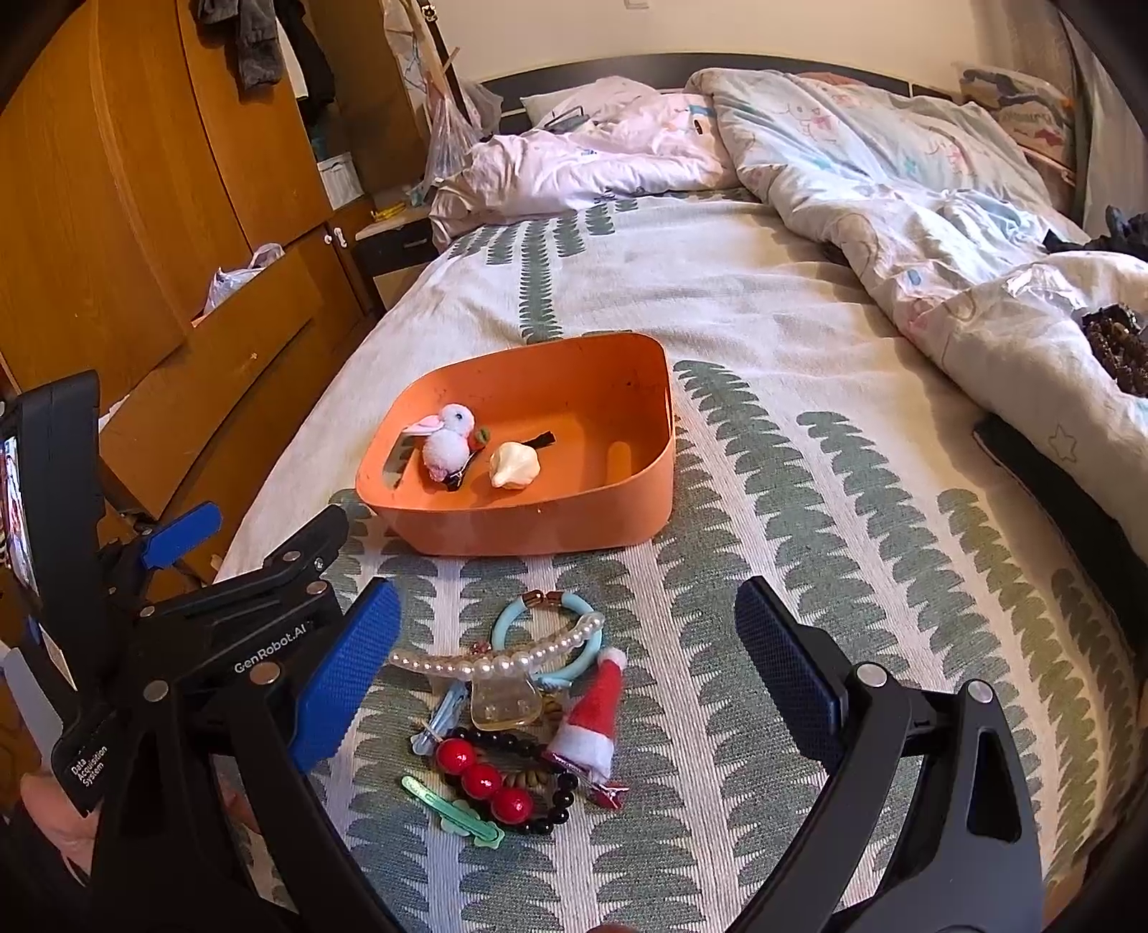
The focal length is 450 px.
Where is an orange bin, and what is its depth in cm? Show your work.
Pixel: (600, 393)
Edges: (360, 464), (673, 434)
Apparent size = sqrt((673 - 360)**2 + (464 - 434)**2) = 314 px
Actual size ~ 21.8 cm
Depth = focal length * actual size / apparent size = 450 * 21.8 / 314 = 31.2 cm
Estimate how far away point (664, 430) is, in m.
0.305
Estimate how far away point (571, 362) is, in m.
0.324
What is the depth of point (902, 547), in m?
0.203
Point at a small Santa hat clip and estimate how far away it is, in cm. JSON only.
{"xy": [583, 740], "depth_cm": 15.9}
